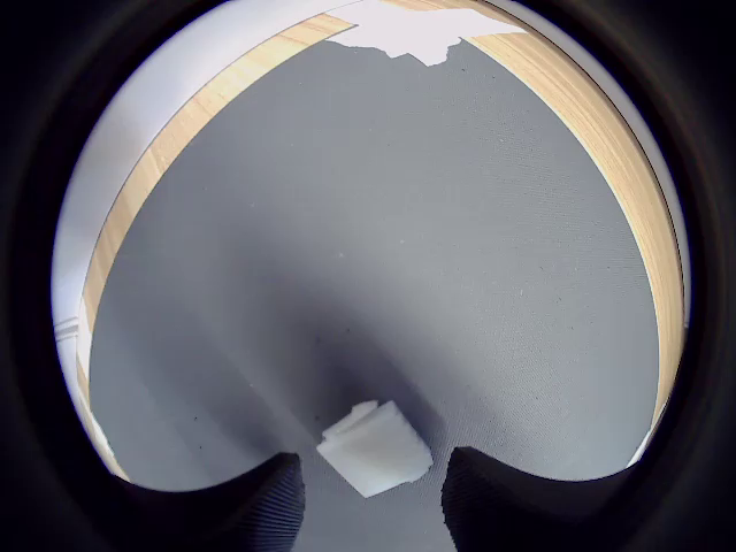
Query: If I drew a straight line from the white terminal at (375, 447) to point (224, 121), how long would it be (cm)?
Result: 11.7 centimeters
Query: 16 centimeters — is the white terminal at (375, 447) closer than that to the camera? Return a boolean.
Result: true
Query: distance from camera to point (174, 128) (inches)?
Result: 3.5 inches
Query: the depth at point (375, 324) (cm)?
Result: 8.7 centimeters
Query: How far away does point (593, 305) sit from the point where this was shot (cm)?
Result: 8.5 centimeters
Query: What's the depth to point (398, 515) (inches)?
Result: 3.4 inches
